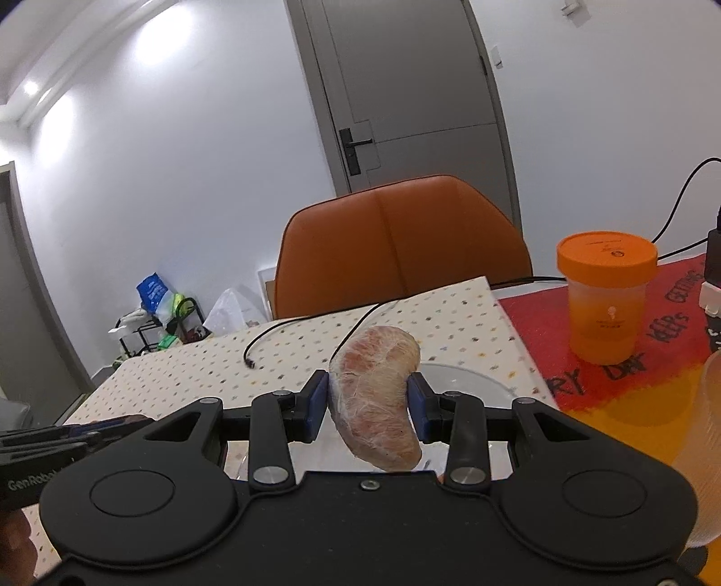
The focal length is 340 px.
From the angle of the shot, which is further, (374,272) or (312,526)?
(374,272)

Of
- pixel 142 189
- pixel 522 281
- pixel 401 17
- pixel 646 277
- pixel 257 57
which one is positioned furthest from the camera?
pixel 142 189

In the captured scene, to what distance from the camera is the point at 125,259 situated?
5.833 ft

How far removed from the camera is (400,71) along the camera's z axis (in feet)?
4.387

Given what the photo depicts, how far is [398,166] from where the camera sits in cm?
152.5

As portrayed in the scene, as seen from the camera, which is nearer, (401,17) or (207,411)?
(207,411)

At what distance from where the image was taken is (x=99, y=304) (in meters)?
1.923

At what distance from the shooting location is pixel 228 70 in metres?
1.344

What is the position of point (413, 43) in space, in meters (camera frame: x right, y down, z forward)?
(0.211, -1.225, 1.271)

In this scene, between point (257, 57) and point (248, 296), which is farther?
point (248, 296)

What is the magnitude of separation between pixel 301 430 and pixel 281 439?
0.024 m

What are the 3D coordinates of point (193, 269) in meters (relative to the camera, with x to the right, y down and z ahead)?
(-1.032, -0.169, 1.781)

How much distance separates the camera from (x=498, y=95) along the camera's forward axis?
1341 millimetres

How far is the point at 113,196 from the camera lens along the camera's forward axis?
161.4cm

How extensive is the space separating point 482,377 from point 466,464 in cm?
19.7

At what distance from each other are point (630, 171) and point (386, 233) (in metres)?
0.680

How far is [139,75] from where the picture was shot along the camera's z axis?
1.311 metres

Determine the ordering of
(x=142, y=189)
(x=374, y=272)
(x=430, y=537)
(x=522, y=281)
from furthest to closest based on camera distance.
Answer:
(x=142, y=189)
(x=374, y=272)
(x=522, y=281)
(x=430, y=537)

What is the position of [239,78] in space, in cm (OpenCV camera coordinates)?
(-67.0, -112.8, 136.3)

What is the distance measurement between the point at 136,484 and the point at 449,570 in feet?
0.182

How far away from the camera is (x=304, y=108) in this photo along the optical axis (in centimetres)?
143.4

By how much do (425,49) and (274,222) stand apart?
1.170 m

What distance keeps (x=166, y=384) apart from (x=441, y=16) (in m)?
1.822
